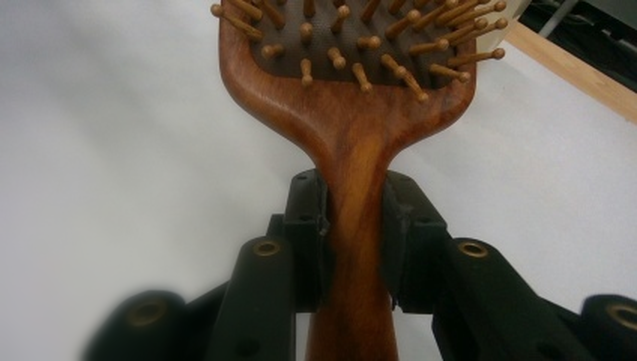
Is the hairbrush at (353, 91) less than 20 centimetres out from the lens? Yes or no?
yes
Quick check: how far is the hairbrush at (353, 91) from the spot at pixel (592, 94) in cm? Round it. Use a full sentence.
The distance of the hairbrush at (353, 91) from the spot at pixel (592, 94) is about 42 centimetres.
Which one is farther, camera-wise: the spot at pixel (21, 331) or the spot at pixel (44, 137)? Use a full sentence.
Between the spot at pixel (21, 331) and the spot at pixel (44, 137), the more distant from the lens is the spot at pixel (44, 137).
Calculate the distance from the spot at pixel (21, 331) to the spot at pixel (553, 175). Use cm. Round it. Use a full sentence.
The distance separating the spot at pixel (21, 331) and the spot at pixel (553, 175) is roughly 36 centimetres.
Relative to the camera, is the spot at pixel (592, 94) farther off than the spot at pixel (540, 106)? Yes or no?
yes
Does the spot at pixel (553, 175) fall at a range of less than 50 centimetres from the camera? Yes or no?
yes
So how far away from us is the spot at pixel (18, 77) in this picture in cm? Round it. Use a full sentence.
Measured from the camera, the spot at pixel (18, 77) is 23 centimetres away.
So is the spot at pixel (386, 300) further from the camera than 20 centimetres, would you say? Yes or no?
no
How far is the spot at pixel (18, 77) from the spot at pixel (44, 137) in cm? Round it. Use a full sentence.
The spot at pixel (44, 137) lies at a distance from the spot at pixel (18, 77) of about 6 centimetres.
